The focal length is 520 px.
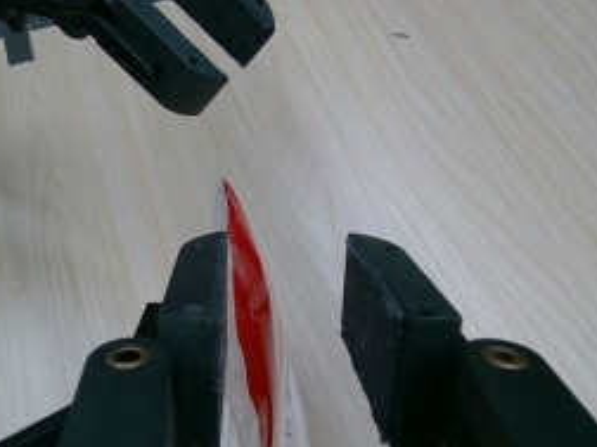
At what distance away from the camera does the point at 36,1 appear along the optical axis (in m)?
0.14

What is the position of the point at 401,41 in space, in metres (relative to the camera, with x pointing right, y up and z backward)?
(0.086, 0.154, -0.454)

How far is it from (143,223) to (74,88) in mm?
140

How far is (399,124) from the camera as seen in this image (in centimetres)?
40.9

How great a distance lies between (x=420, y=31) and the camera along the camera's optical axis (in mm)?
461

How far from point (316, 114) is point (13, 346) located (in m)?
0.27

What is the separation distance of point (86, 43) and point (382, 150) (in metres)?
0.26

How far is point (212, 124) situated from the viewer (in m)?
0.39

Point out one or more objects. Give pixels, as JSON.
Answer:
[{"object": "pouch", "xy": [257, 315]}]

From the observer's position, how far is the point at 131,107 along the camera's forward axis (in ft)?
1.29

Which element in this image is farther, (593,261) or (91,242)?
(593,261)

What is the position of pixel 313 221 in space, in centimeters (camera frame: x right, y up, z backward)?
(1.0, 0.1, -36.1)

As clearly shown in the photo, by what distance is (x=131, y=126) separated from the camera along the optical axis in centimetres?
38.5

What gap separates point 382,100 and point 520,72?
12.1 centimetres

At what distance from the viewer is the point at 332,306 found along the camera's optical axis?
0.33 metres

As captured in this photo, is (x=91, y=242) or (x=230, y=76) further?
(x=230, y=76)

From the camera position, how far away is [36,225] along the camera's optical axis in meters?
0.34

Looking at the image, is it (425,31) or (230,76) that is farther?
(425,31)
